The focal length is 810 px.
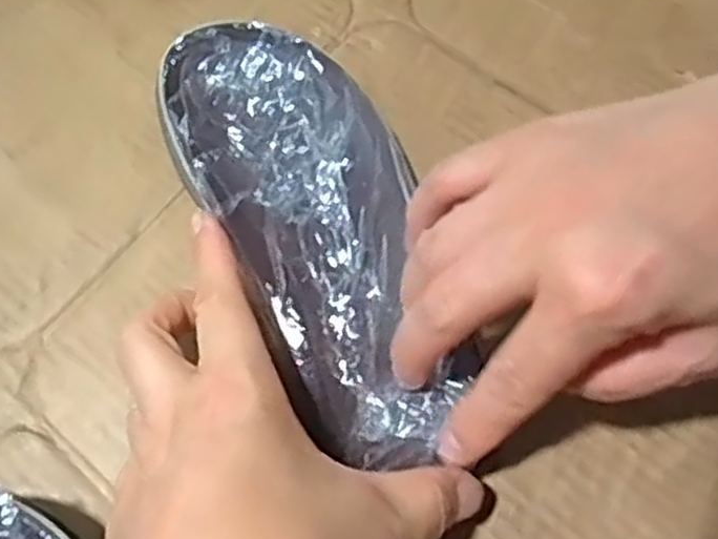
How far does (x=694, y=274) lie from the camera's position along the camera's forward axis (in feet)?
0.75

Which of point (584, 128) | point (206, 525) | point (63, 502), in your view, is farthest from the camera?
point (63, 502)

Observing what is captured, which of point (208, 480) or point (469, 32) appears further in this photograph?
point (469, 32)

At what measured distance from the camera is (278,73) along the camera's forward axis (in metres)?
0.34

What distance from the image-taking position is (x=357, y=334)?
308 millimetres

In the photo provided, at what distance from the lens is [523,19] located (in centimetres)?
38.7

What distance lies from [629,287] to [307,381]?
122 mm

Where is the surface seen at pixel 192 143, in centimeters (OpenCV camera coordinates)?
(-6.9, -5.2, 32.9)

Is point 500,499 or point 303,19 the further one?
point 303,19

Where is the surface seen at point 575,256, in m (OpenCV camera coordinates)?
(0.059, -0.005, 0.230)

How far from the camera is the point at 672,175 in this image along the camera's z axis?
23.3cm

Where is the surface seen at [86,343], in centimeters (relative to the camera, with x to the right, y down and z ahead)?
(-10.8, 2.8, 32.2)

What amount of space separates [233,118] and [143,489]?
0.520ft

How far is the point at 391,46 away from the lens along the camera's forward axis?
37.7 cm

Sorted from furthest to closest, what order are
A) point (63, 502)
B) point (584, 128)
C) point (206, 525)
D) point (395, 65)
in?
point (395, 65) > point (63, 502) > point (584, 128) > point (206, 525)

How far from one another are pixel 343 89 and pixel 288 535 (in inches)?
7.36

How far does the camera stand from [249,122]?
339 mm

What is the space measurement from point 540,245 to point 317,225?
0.359 ft

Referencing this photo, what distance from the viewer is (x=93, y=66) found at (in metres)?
0.37

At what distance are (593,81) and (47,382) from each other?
0.878ft

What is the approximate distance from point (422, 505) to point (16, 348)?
17.1 centimetres

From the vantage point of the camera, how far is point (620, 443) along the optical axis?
321mm

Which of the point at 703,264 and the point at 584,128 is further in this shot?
the point at 584,128
